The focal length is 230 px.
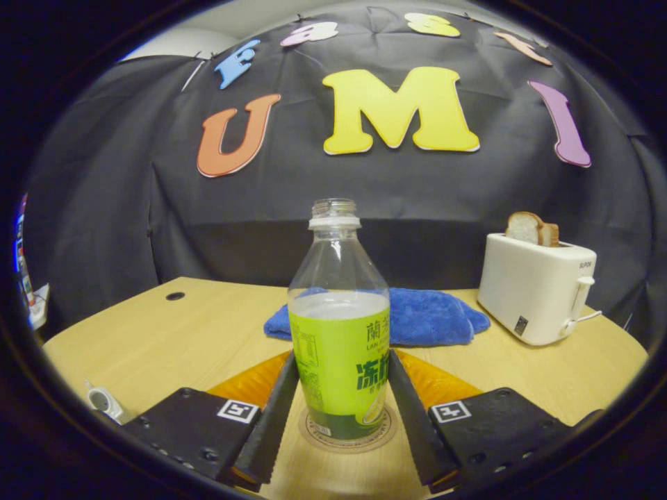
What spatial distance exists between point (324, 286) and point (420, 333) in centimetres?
23.8

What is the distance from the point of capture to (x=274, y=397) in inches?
3.06

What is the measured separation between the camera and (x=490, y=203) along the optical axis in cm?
36.2

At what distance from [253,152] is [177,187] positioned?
0.36 m

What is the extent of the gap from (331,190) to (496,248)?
0.36 meters

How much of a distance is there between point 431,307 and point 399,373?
265 millimetres

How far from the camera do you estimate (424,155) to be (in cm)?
39.4

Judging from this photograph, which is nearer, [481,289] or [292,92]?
[481,289]

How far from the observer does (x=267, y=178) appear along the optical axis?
0.52m

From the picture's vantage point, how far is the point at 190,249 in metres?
0.66

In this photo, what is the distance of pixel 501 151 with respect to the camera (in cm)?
32.7

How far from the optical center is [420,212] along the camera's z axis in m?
0.41

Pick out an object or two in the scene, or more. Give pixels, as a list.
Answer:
- green-labelled water bottle (338,333)
- coaster (347,446)

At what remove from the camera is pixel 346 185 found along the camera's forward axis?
1.497ft

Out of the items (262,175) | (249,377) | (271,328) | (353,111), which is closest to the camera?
(249,377)

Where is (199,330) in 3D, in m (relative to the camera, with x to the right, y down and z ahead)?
(-0.246, 0.163, 0.325)

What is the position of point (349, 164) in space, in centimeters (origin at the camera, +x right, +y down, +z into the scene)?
(3.3, -21.1, 44.8)

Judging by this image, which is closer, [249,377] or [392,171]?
[249,377]
